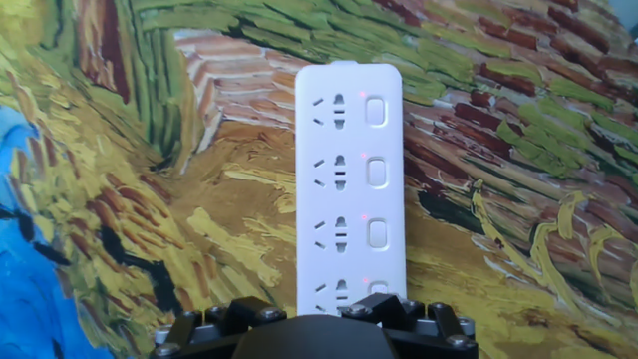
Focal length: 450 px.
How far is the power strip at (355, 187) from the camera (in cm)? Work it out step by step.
Actual size ≈ 7.2 cm
Edge pixels: (297, 188), (403, 187)
Size in pixels = √((403 − 297)² + (188 − 187)²) = 106 px
Depth = focal length × actual size ÷ size in pixels = 450 × 7.2 ÷ 106 = 30.6 cm
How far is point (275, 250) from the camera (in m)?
0.330
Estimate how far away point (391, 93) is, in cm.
30.7
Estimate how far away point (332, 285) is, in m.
0.303
